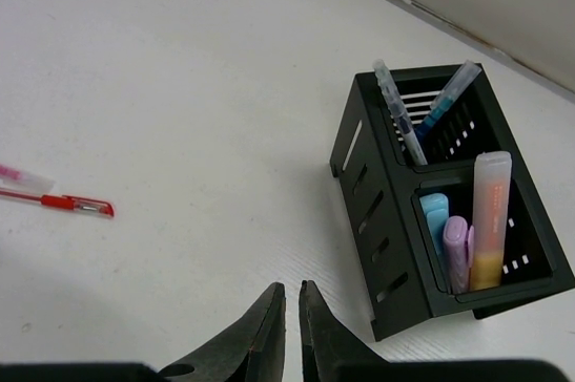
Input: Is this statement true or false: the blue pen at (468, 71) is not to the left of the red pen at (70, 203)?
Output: True
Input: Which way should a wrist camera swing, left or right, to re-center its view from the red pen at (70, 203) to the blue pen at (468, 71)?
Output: Right
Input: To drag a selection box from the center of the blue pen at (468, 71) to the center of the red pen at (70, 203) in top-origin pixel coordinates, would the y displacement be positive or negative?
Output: Positive
